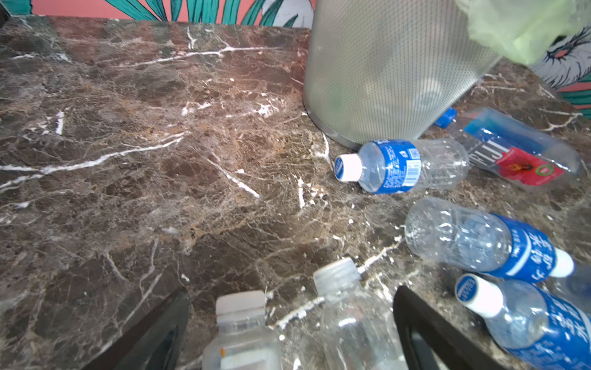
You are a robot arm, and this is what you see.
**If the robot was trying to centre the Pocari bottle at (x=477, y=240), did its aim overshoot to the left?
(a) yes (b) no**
a

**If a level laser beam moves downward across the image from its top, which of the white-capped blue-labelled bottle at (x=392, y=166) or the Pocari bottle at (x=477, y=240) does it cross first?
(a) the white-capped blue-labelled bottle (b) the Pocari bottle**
a

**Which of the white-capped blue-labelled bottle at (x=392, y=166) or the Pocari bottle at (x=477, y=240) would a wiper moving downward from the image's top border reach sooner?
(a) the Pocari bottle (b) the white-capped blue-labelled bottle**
b

